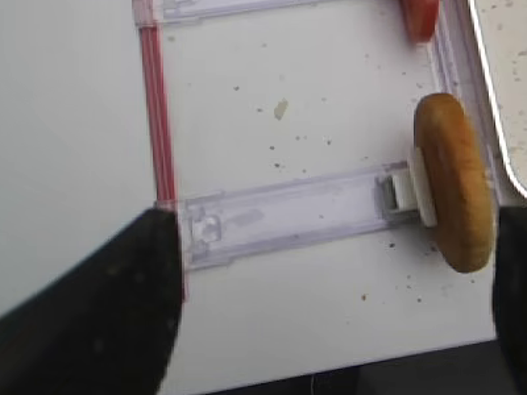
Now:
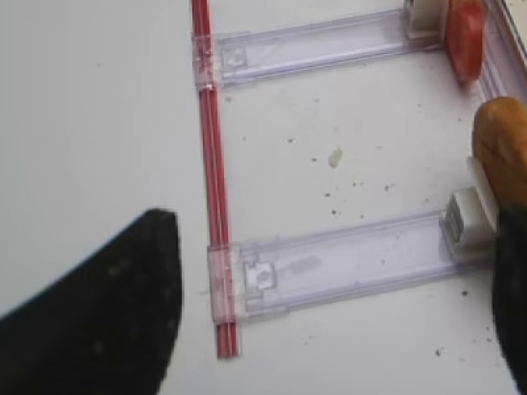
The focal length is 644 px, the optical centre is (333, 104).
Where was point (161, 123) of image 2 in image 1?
[100, 61]
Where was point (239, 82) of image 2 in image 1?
[182, 20]
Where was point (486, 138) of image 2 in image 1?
[428, 133]
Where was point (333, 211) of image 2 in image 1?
[277, 164]
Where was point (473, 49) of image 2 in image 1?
[427, 20]
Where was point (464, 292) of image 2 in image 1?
[391, 245]
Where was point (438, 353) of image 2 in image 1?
[363, 298]
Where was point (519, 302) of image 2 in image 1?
on the gripper
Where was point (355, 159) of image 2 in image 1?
[299, 112]
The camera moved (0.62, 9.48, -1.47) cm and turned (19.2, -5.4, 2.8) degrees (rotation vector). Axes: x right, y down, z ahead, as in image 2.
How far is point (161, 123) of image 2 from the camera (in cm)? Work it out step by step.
Same point in image 1: (100, 61)
Lens distortion: small
Corrected for the turn = (100, 61) rotated by (-19.2, 5.4, -2.8) degrees = (163, 290)
Disparity in y = 290 - 123 = 167 px
Pixels from centre = 290 - 104 = 186 px
Depth = (focal length · move down - pixels from centre · move ahead) / disparity = (644 · 9.48 - 186 · (-1.47)) / 167 = (6105.12 - (-273.42)) / 167 = 6378.54 / 167 = 38.2 cm
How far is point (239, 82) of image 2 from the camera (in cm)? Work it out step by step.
Same point in image 1: (182, 20)
Lens distortion: small
Corrected for the turn = (182, 20) rotated by (-19.2, 5.4, -2.8) degrees = (245, 244)
Disparity in y = 244 - 82 = 162 px
Pixels from centre = 244 - 104 = 140 px
Depth = (focal length · move down - pixels from centre · move ahead) / disparity = (644 · 9.48 - 140 · (-1.47)) / 162 = (6105.12 - (-205.8)) / 162 = 6310.92 / 162 = 39.0 cm
